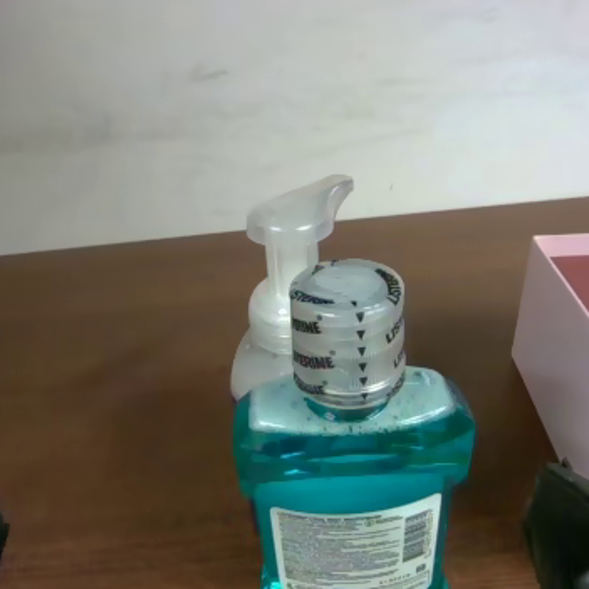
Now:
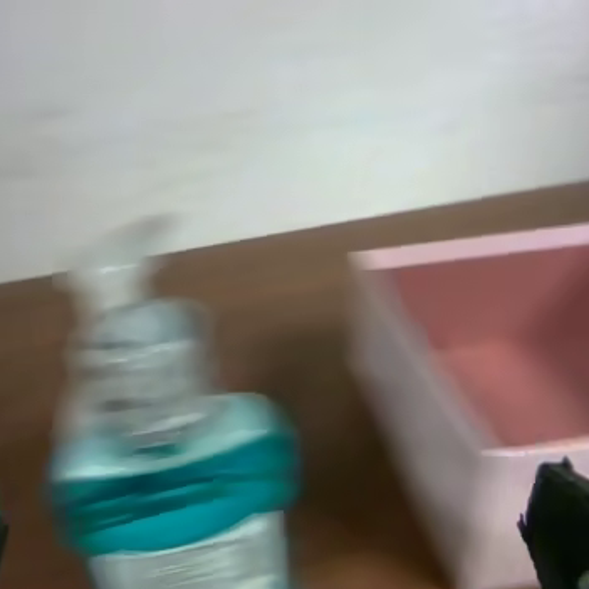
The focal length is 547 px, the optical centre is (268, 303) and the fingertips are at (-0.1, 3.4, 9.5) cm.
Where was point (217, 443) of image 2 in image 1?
[407, 415]
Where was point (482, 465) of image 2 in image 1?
out of view
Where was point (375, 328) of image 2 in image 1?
[560, 319]
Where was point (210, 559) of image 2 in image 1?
[379, 531]
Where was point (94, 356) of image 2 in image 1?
[303, 308]
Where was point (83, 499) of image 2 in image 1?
[267, 448]
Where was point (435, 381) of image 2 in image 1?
out of view
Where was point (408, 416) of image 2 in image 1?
out of view
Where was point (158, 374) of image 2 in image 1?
[364, 335]
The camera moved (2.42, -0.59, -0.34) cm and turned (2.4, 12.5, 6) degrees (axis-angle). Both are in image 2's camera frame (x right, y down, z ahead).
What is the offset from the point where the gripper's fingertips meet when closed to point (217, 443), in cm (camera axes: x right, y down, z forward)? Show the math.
Same point in image 1: (407, 415)
Lens distortion: small
Corrected for the turn = (407, 415) rotated by (-2.4, -12.5, -6) degrees = (297, 426)
Parallax in x = 297 − 217 = 80 px
Pixels from centre = 297 − 268 = 29 px
Depth = (focal length × move right − pixels from centre × move ahead) ÷ parallax = (547 × 2.42 − 29 × (-0.34)) ÷ 80 = (1323.74 − (-9.86)) ÷ 80 = 1333.6 ÷ 80 = 16.7 cm
Right of the camera = (x − centre x) × depth ÷ focal length = (217 − 268) × 16.7 ÷ 547 = -1.6 cm
Down from the camera = (y − centre y) × depth ÷ focal length = (443 − 303) × 16.7 ÷ 547 = 4.3 cm
Offset = (right, down, depth) − fingertips = (-1.6, 4.3, 16.7) − (-0.1, 3.4, 9.5) = (-1.5, 0.9, 7.2) cm
Between the fingers? no
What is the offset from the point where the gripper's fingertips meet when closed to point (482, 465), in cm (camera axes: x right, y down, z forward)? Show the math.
Same point in image 1: out of view, so can't triangulate
Depth ≈ 20.9 cm
Right of the camera = (x − centre x) × depth ÷ focal length = (482 − 268) × 20.9 ÷ 547 = 8.2 cm
Down from the camera = (y − centre y) × depth ÷ focal length = (465 − 303) × 20.9 ÷ 547 = 6.2 cm
Offset = (right, down, depth) − fingertips = (8.2, 6.2, 20.9) − (-0.1, 3.4, 9.5) = (8.3, 2.8, 11.4) cm
Between the fingers? no
